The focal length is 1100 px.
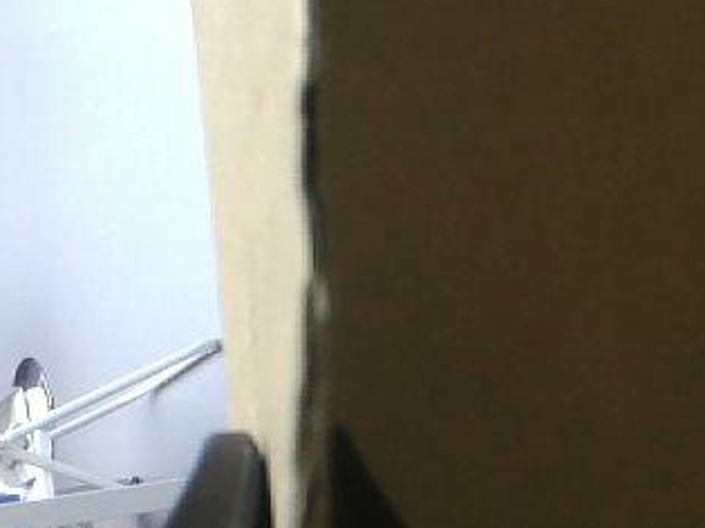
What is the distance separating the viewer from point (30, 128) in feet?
10.110

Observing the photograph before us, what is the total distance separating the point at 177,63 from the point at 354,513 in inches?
90.80

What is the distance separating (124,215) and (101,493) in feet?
2.977

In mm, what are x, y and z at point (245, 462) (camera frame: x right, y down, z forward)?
(-10, 19, 107)

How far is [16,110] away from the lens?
3165 mm

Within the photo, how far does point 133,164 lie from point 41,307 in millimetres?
721

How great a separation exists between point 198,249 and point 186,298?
0.117 meters

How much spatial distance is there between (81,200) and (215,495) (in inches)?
109.42

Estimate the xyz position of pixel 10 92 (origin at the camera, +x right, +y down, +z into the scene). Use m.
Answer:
(-1.012, -0.507, 3.197)

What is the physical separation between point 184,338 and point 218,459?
2253 millimetres

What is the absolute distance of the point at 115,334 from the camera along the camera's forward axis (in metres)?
2.625

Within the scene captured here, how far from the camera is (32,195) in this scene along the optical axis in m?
3.079

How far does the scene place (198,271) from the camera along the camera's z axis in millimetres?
2276

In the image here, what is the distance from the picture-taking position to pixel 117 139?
2595mm

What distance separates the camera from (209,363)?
2.243 metres

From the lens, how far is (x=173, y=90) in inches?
92.51

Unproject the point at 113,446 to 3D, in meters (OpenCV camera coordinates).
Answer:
(-0.573, 0.437, 2.635)

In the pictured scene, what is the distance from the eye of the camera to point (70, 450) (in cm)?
284.5
